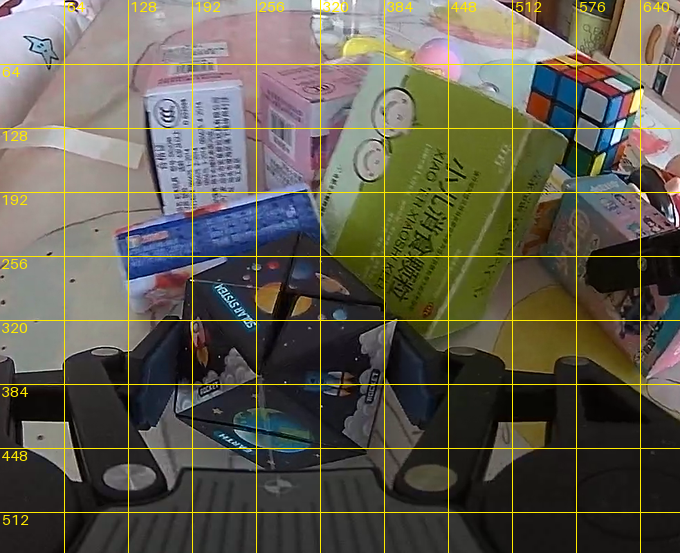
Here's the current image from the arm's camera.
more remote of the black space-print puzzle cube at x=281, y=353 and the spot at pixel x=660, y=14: spot at pixel x=660, y=14
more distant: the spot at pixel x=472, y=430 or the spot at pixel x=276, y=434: spot at pixel x=276, y=434
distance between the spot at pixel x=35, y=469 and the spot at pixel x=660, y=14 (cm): 178.0
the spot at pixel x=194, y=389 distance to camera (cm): 13.2
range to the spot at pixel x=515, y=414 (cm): 10.3
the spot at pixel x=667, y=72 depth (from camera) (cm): 127.6
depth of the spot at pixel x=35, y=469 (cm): 5.9
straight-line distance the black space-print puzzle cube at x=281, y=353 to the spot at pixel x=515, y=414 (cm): 5.5
